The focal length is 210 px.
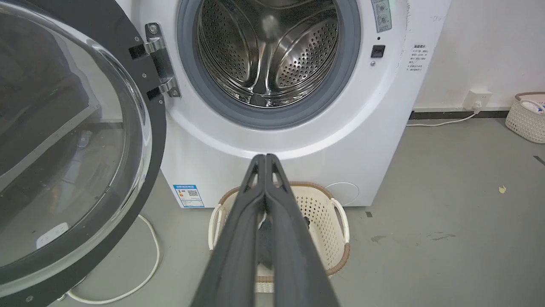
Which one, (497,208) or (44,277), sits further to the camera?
(497,208)

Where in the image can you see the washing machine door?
(72, 149)

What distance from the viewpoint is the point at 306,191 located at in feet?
1.859

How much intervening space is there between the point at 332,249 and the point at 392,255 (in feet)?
0.630

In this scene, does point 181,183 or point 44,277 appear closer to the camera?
point 44,277

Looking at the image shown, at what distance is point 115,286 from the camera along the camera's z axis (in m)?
0.520

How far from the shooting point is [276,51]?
673 mm

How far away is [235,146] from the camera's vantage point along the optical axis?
1.703 ft

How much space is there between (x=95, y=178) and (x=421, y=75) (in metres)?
0.594

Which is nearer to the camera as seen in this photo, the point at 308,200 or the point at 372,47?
the point at 372,47

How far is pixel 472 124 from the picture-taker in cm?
98.3

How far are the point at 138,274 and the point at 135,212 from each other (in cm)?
29.5

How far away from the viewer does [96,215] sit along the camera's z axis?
29.7cm

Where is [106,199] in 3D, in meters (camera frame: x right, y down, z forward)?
(-0.258, 0.081, 0.321)

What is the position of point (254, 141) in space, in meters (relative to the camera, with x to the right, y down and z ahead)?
(-0.038, -0.017, 0.509)

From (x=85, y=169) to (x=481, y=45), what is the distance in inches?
53.13

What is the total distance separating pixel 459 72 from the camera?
881 mm

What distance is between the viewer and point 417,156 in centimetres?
83.8
